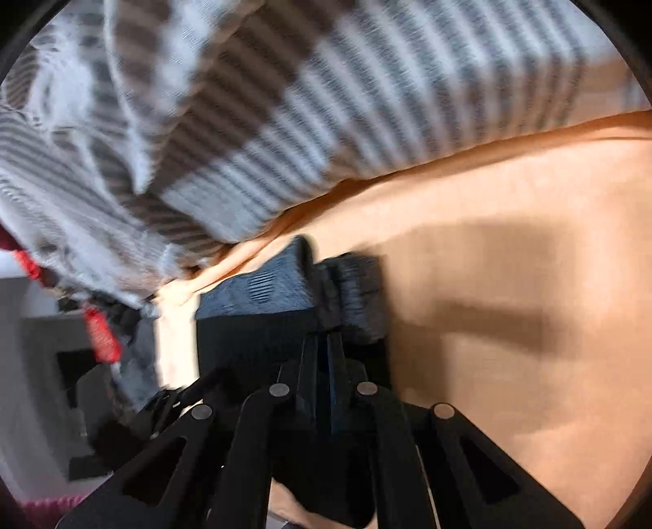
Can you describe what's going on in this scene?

A black gripper is reaching over what looks like a bed, at a dark piece of folded fabric with a blue-grey edge. The fabric lies on a smooth peach sheet, with a rumpled striped cover beside it. Off to the left, beyond the edge, there is a cluttered area with dark and red items.

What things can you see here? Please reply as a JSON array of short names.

["black gripper", "striped cover", "peach sheet", "dark folded fabric with blue-grey edge", "red items"]

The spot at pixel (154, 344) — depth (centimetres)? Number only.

63.6

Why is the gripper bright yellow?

It isn't; the gripper is black.

